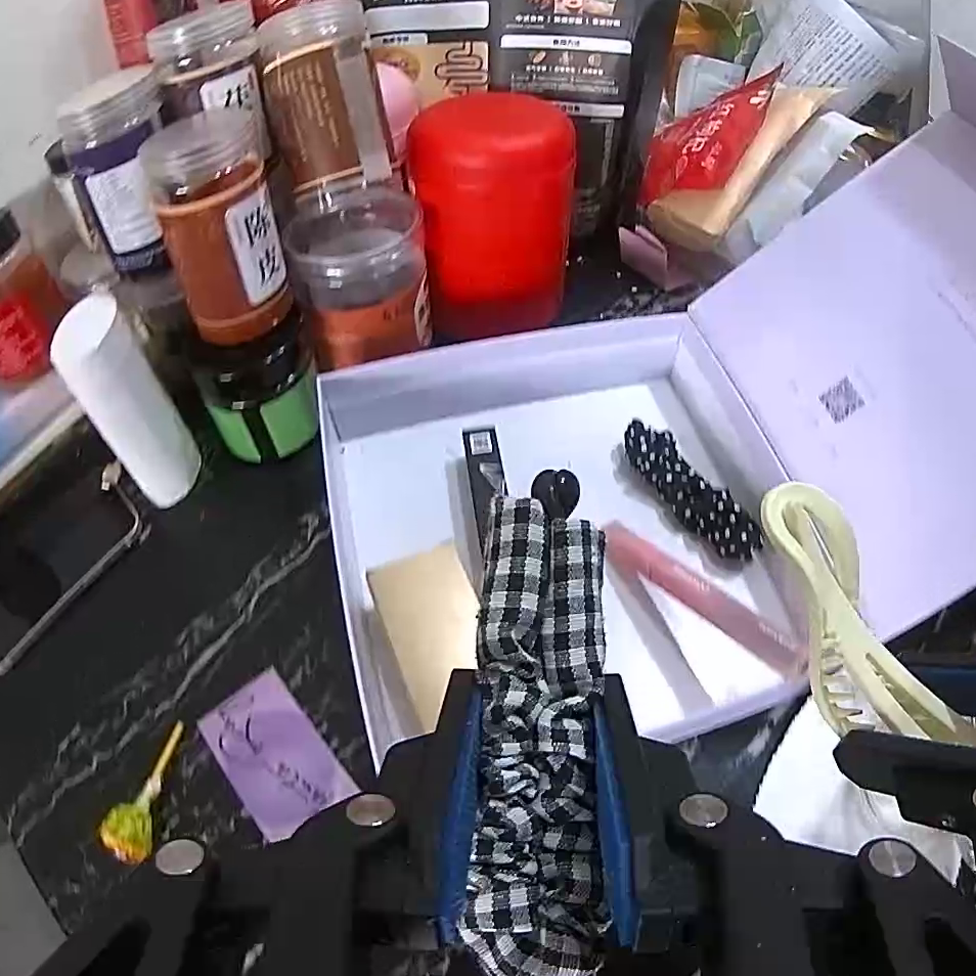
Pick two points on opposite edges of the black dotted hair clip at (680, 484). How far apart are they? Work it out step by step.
Real size ~ 10.1 cm
Edges: (625, 429), (755, 559)
Apparent size = sqrt((755 - 625)**2 + (559 - 429)**2) = 184 px
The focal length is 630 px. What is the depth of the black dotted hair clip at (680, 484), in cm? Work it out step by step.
Distance = focal length * real size / apparent size = 630 * 10.1 / 184 = 34.6 cm
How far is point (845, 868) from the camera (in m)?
0.07
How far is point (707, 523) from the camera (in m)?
0.32
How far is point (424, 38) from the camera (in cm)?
32.3
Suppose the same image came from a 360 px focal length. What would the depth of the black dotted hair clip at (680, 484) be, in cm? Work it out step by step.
Distance = focal length * real size / apparent size = 360 * 10.1 / 184 = 19.8 cm
